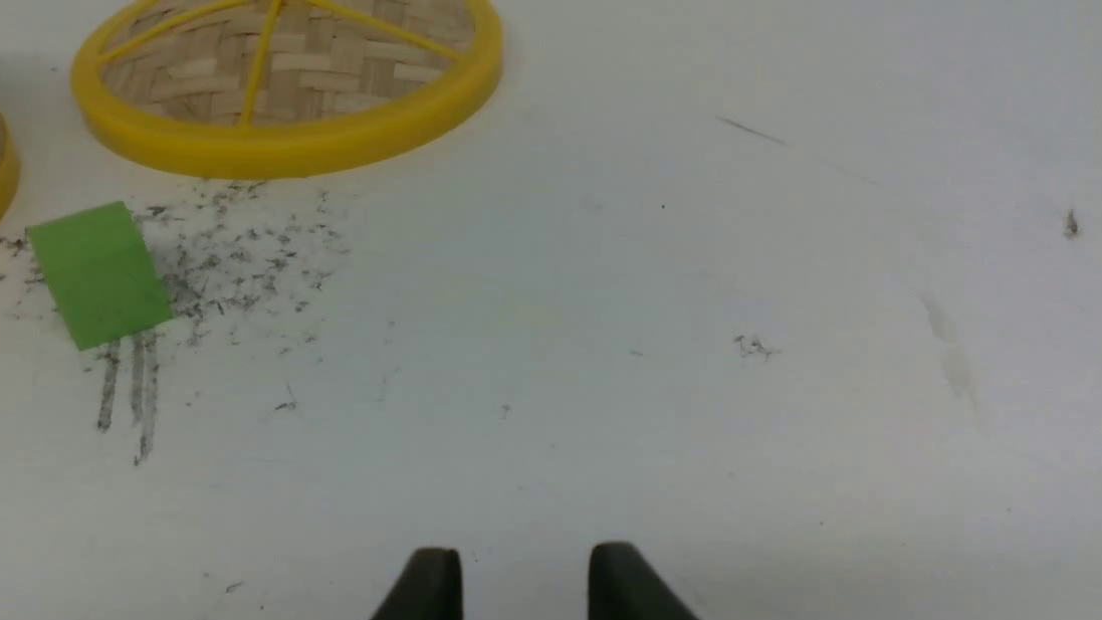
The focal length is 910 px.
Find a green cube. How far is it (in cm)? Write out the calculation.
Pixel: (88, 244)
Edges: (76, 214), (126, 335)
Apparent size = √((126 - 76)² + (335 - 214)²) = 131 px
True size ≈ 4.3 cm
Depth = focal length × true size / apparent size = 910 × 4.3 / 131 = 29.9 cm
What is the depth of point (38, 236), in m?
0.303
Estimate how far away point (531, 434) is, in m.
0.276
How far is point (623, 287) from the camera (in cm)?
32.4
